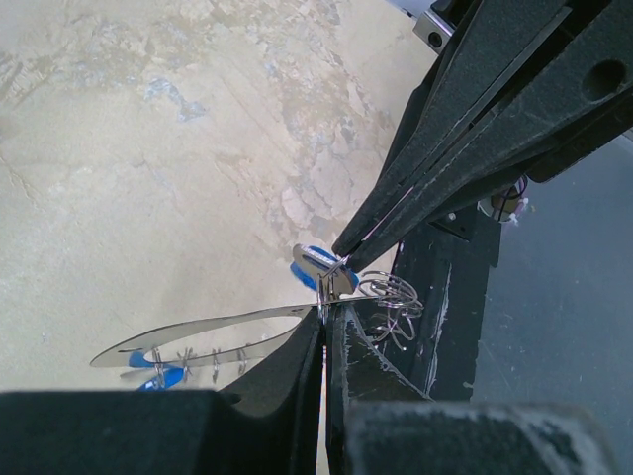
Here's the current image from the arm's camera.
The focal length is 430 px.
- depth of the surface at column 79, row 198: 36 centimetres
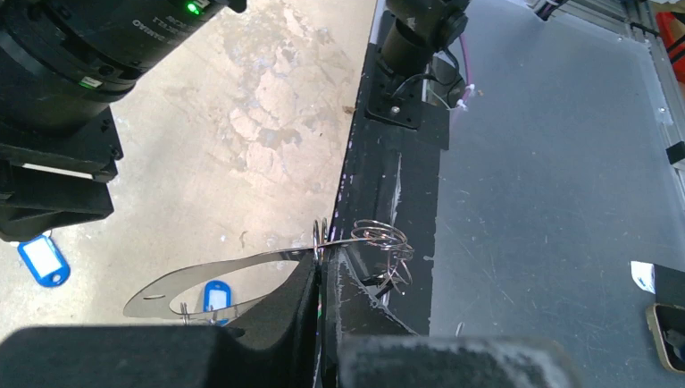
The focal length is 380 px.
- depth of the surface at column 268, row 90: 45 centimetres
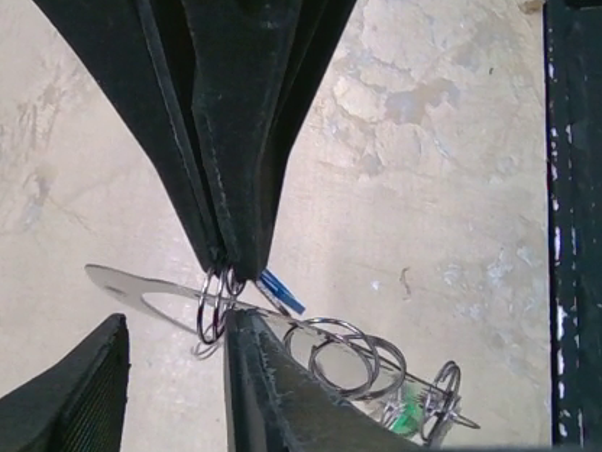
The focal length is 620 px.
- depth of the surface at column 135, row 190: 44 centimetres
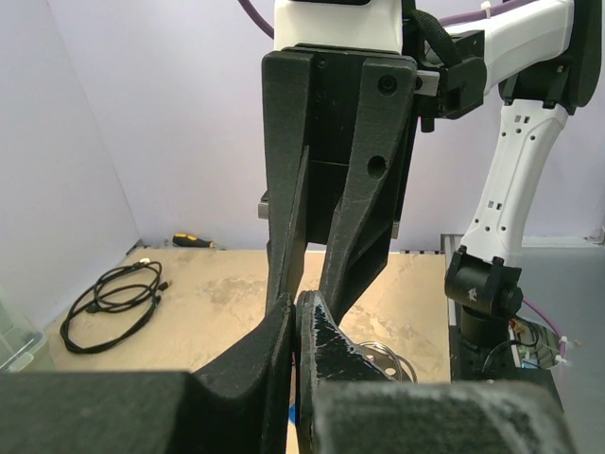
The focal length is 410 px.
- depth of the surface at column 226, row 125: 83 centimetres
